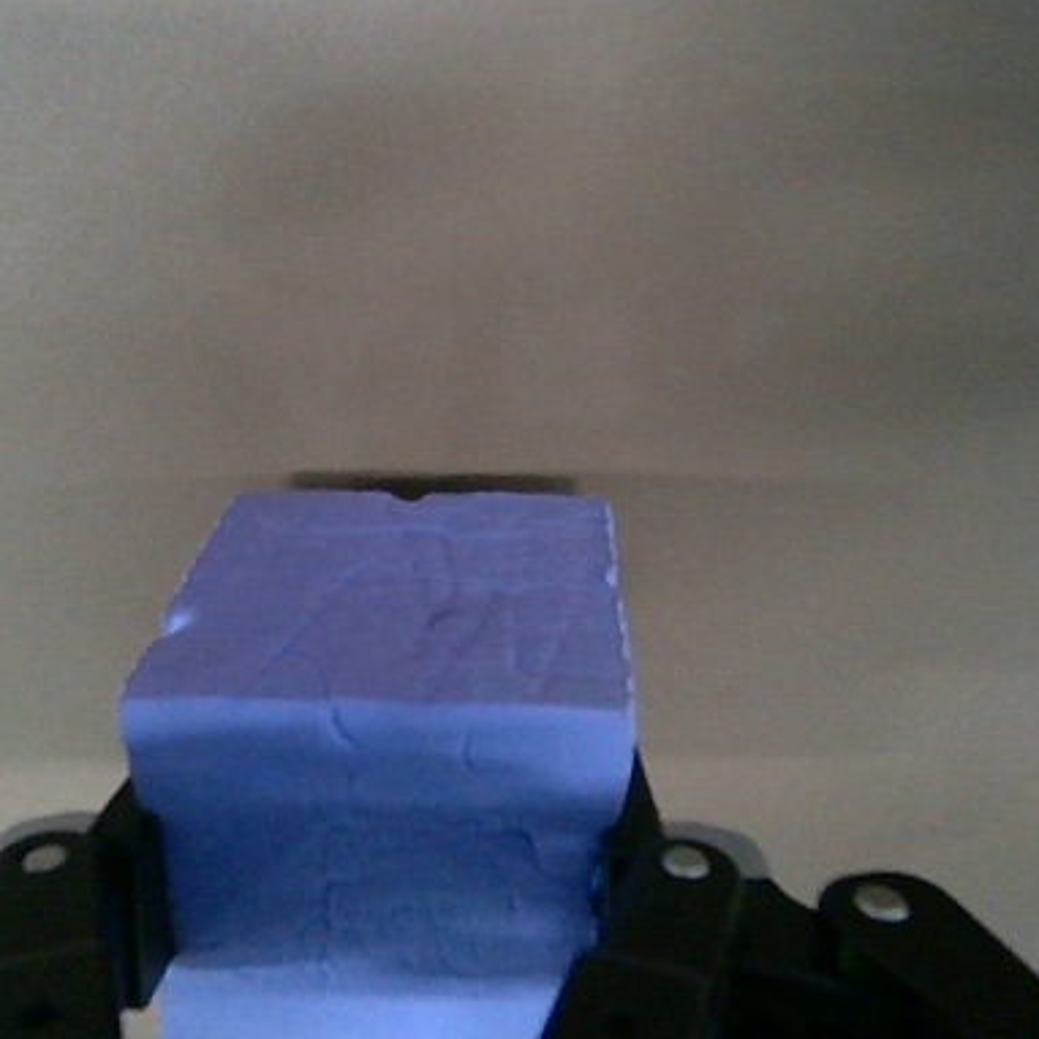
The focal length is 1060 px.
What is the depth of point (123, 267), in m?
0.160
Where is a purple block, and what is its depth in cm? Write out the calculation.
Position in the image: (376, 713)
Endpoints: (132, 766), (630, 762)
Apparent span = sqrt((630 - 132)**2 + (766 - 762)**2) = 498 px
Real span ~ 5.6 cm
Depth = focal length * real span / apparent span = 1060 * 5.6 / 498 = 11.9 cm
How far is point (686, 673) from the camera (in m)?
0.198
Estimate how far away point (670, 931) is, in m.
0.100
